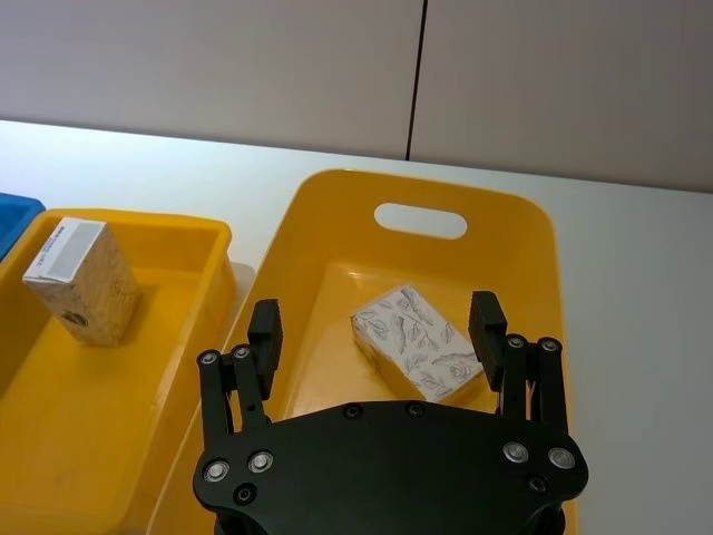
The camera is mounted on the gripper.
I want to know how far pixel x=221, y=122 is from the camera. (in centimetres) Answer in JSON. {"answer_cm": 55.7}
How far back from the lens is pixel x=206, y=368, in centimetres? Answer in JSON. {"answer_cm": 15.2}
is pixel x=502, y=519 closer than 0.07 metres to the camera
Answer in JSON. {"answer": false}
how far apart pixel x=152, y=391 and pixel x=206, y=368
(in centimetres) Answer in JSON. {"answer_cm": 25.0}
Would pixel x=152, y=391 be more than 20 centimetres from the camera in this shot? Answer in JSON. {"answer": true}
